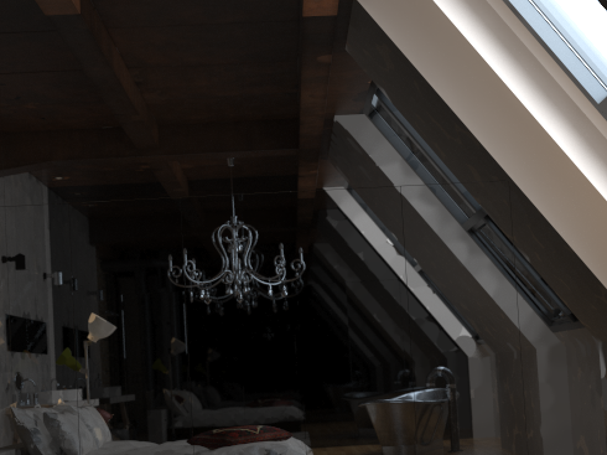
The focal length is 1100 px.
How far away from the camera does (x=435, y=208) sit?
6.63m

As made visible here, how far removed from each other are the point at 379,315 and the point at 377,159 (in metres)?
0.94

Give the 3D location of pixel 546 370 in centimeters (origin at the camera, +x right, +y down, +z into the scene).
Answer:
(146, 85, 651)

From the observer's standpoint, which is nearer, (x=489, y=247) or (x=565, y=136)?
(x=565, y=136)

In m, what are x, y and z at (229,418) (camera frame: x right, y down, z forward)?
(-0.44, 1.13, 6.45)

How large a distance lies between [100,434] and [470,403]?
2.19m

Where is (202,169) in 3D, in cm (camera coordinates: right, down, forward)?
(-60, -34, 665)

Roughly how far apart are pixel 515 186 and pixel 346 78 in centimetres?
122

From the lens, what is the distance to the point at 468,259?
659cm

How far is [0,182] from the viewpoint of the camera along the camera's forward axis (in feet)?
21.7

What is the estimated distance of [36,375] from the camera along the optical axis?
648cm

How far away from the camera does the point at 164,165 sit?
21.8 feet

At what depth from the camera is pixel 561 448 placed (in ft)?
21.1

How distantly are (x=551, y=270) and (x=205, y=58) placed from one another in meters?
2.45

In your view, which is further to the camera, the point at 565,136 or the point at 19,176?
the point at 19,176

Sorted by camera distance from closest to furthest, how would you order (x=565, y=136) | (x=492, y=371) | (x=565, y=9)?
(x=565, y=9), (x=565, y=136), (x=492, y=371)

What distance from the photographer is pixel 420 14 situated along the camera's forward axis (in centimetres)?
598

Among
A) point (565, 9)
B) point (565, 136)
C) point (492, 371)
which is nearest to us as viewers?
point (565, 9)

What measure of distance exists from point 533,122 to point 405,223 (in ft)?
4.04

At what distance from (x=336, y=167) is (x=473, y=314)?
47.6 inches

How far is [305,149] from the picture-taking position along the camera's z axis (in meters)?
6.67

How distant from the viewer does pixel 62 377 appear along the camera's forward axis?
648cm
